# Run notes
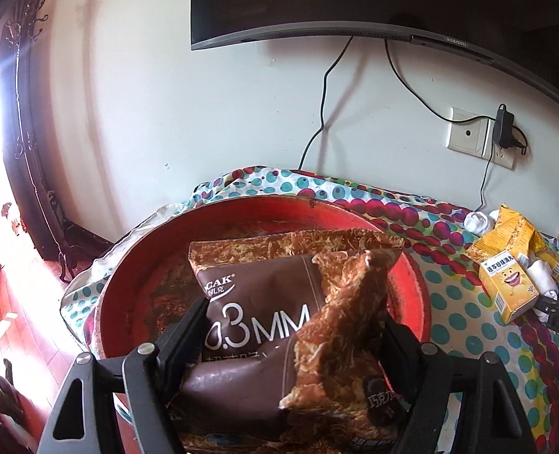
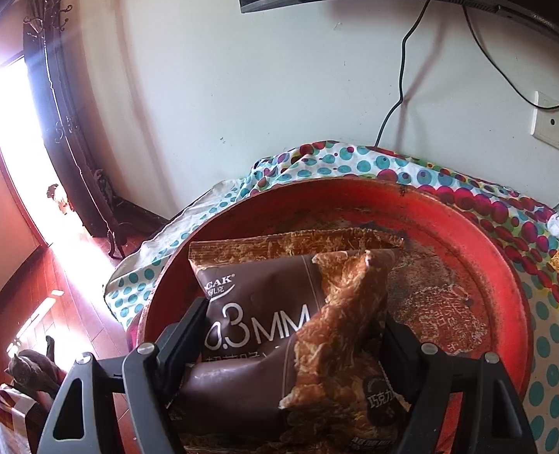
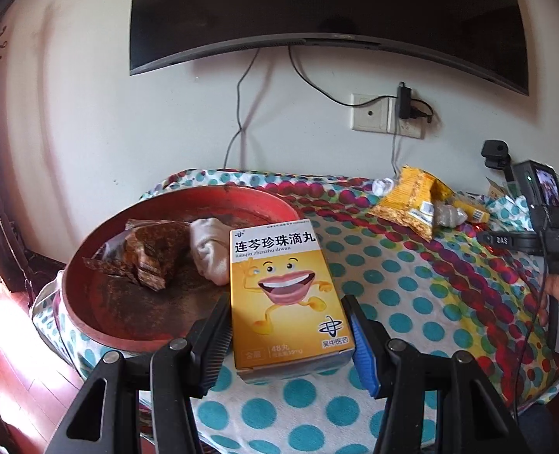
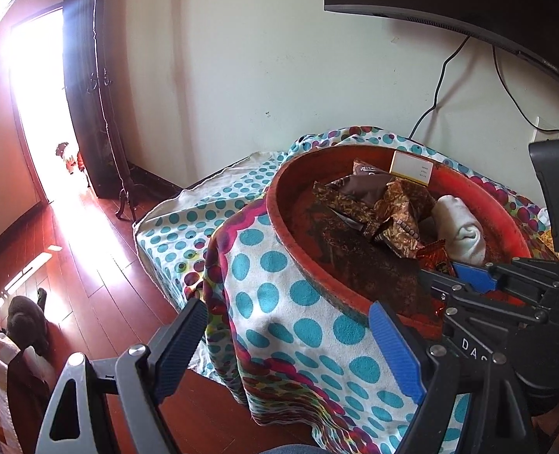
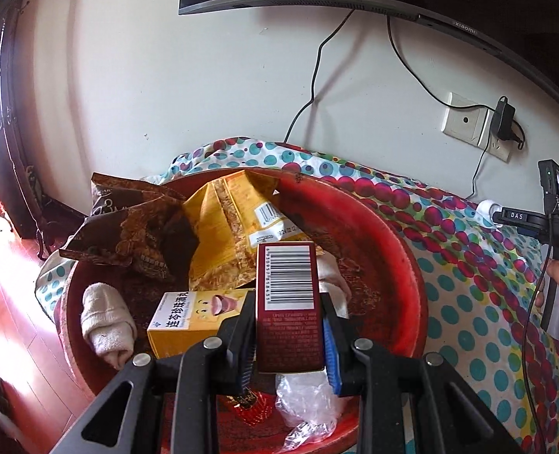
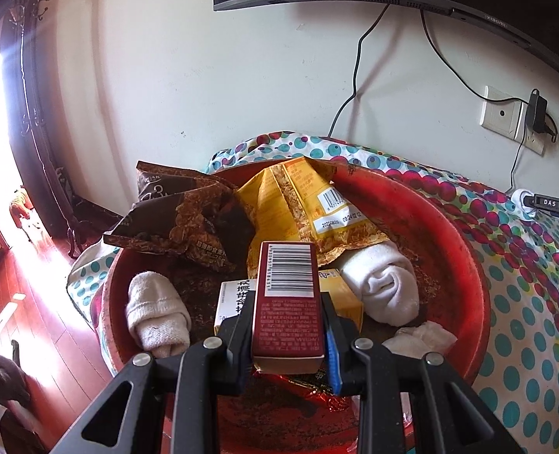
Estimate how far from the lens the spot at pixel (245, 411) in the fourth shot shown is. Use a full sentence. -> The camera is separated from the spot at pixel (245, 411) in the fourth shot shown by 56.0 centimeters.
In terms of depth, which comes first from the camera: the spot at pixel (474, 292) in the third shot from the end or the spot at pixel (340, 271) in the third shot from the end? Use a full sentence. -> The nearer to the camera, of the spot at pixel (474, 292) in the third shot from the end and the spot at pixel (340, 271) in the third shot from the end, is the spot at pixel (474, 292) in the third shot from the end.
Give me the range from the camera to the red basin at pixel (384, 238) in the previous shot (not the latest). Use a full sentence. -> Looking through the camera, the red basin at pixel (384, 238) in the previous shot (not the latest) is about 23.5 centimeters away.
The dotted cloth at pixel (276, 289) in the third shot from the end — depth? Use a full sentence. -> Looking through the camera, the dotted cloth at pixel (276, 289) in the third shot from the end is about 19.2 centimeters away.
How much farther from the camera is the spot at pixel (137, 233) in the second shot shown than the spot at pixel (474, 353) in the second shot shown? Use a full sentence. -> The range offset of the spot at pixel (137, 233) in the second shot shown beyond the spot at pixel (474, 353) in the second shot shown is 123.9 centimeters.
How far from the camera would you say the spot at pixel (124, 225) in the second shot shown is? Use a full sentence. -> The photo places the spot at pixel (124, 225) in the second shot shown at a depth of 117.1 centimeters.
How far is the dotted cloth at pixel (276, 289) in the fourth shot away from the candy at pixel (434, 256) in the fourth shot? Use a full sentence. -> The 3D distance between the dotted cloth at pixel (276, 289) in the fourth shot and the candy at pixel (434, 256) in the fourth shot comes to 13.2 centimeters.
